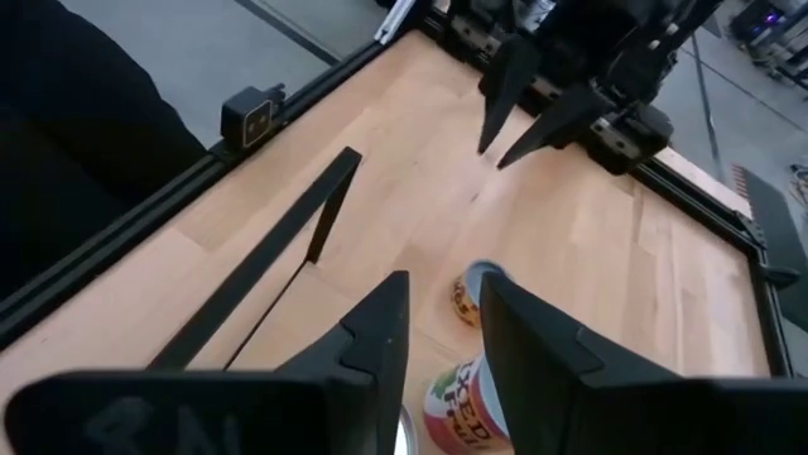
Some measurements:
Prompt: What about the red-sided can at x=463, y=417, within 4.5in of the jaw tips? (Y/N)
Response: N

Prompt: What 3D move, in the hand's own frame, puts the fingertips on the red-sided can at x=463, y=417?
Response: 1.0in to the right, 5.8in down, 4.1in forward

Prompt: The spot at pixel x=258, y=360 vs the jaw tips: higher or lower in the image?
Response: lower

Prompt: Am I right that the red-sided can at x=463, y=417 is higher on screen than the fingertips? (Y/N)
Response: N

